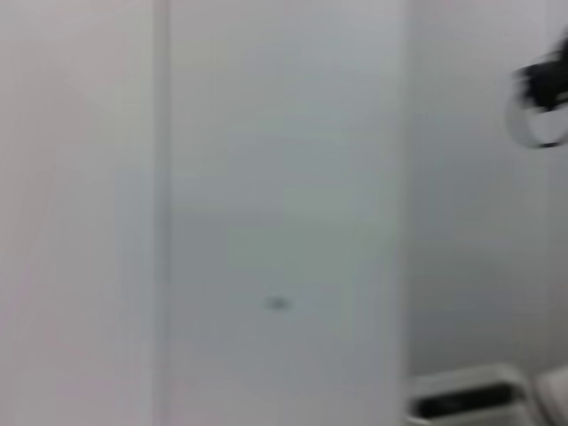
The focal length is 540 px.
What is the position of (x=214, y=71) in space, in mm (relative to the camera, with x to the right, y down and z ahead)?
(-105, -237, 890)

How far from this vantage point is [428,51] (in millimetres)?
1250

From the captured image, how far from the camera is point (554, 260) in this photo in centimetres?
128.6

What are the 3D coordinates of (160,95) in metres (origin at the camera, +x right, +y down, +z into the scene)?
(-0.191, -0.195, 0.880)

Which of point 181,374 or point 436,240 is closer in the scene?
point 181,374

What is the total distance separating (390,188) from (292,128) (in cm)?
18.7

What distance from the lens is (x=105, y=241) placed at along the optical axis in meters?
0.724

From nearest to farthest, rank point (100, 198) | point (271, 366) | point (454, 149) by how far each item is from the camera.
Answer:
point (100, 198) < point (271, 366) < point (454, 149)

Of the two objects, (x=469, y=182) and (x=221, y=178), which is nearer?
(x=221, y=178)

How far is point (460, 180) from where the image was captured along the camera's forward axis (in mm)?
1261

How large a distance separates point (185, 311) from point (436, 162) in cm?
69.6

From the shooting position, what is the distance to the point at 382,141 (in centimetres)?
88.3

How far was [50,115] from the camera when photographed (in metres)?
0.623

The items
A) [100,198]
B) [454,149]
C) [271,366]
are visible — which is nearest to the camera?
[100,198]

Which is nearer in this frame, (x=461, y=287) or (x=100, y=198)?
(x=100, y=198)

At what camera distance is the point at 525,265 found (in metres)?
1.292

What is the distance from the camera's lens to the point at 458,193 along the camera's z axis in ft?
4.141

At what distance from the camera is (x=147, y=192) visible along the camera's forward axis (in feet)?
2.750

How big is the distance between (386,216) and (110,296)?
442 mm

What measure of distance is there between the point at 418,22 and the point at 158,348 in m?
0.918

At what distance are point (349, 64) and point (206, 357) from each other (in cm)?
53.2

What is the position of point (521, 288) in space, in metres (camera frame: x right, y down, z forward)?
(0.585, 0.177, 1.314)

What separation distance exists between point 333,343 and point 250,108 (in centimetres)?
40.7
